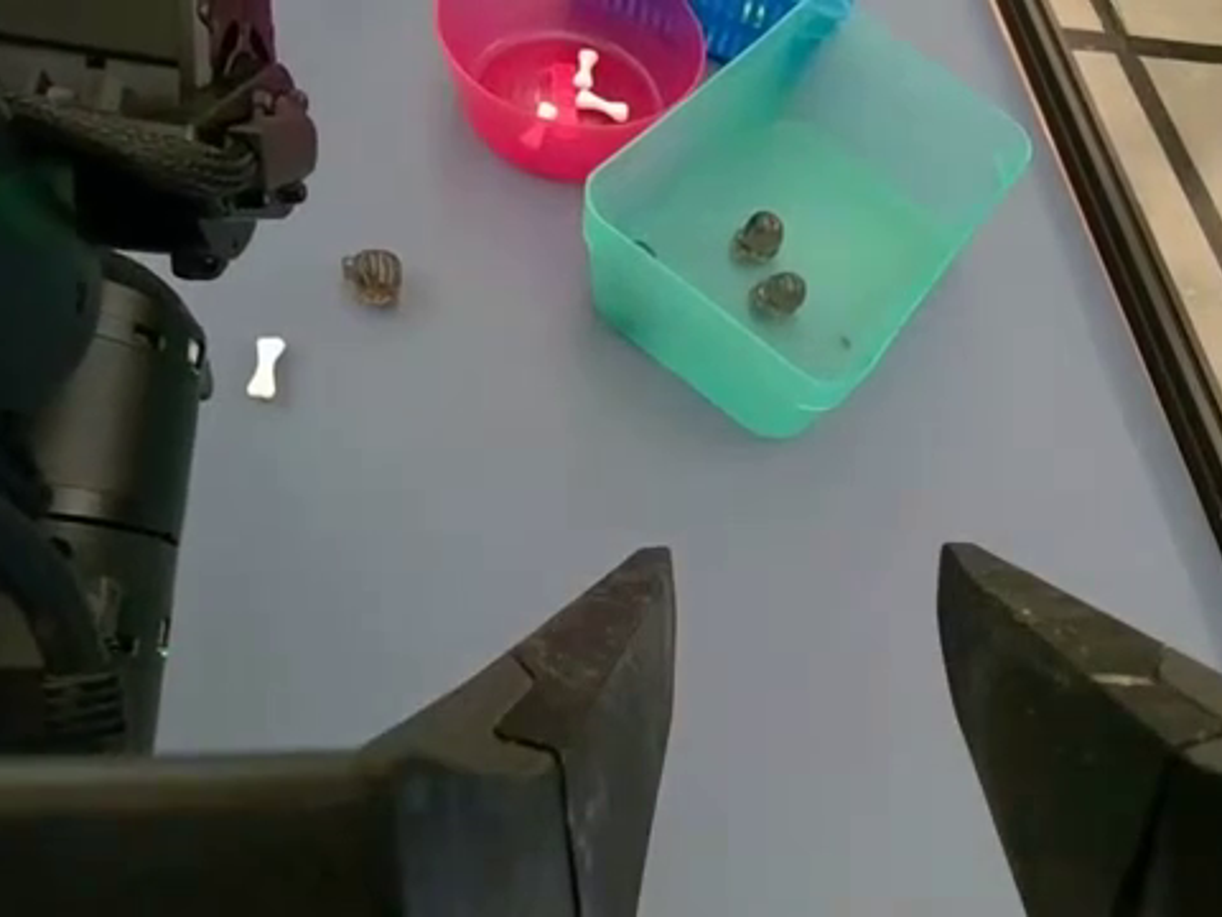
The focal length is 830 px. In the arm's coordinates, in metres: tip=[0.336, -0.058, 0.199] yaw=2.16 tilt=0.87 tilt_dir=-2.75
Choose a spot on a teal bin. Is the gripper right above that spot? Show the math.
Teal bin: at (833, 136)
Going straight down, the gripper lands at: (625, 777)
Gap right in the image ≈ 0.087 m
Gap up in the image ≈ 0.314 m
Image right, in the arm's axes = (cos(yaw), sin(yaw)) = (cos(2.16), sin(2.16)) = (-0.556, 0.831)
Image up, in the arm's axes = (-sin(yaw), cos(yaw)) = (-0.831, -0.556)
Move = gap right × image right + gap up × image up = 0.087 × (-0.556, 0.831) + 0.314 × (-0.831, -0.556) = (-0.309, -0.102) m
Target = tip + move = (0.336, -0.058) + (-0.309, -0.102) = (0.027, -0.160) m
Distance to move = √((-0.309)² + (-0.102)²) = 0.325 m
Lined up (within 0.02 m)? 0.325 ≥ 0.02, so no
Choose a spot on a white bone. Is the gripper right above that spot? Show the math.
White bone: at (260, 390)
Going straight down, the gripper lands at: (625, 777)
Gap right in the image ≈ -0.145 m
Gap up in the image ≈ 0.128 m
Image right, in the arm's axes = (cos(yaw), sin(yaw)) = (cos(2.16), sin(2.16)) = (-0.556, 0.831)
Image up, in the arm's axes = (-sin(yaw), cos(yaw)) = (-0.831, -0.556)
Move = gap right × image right + gap up × image up = -0.145 × (-0.556, 0.831) + 0.128 × (-0.831, -0.556) = (-0.026, -0.192) m
Target = tip + move = (0.336, -0.058) + (-0.026, -0.192) = (0.310, -0.250) m
Distance to move = √((-0.026)² + (-0.192)²) = 0.194 m
Lined up (within 0.02 m)? 0.194 ≥ 0.02, so no
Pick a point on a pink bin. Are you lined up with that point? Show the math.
Pink bin: at (515, 39)
Going straight down, the gripper lands at: (625, 777)
Gap right in the image ≈ -0.078 m
Gap up in the image ≈ 0.335 m
Image right, in the arm's axes = (cos(yaw), sin(yaw)) = (cos(2.16), sin(2.16)) = (-0.556, 0.831)
Image up, in the arm's axes = (-sin(yaw), cos(yaw)) = (-0.831, -0.556)
Move = gap right × image right + gap up × image up = -0.078 × (-0.556, 0.831) + 0.335 × (-0.831, -0.556) = (-0.235, -0.251) m
Target = tip + move = (0.336, -0.058) + (-0.235, -0.251) = (0.101, -0.309) m
Distance to move = √((-0.235)² + (-0.251)²) = 0.344 m
Lined up (within 0.02 m)? 0.344 ≥ 0.02, so no
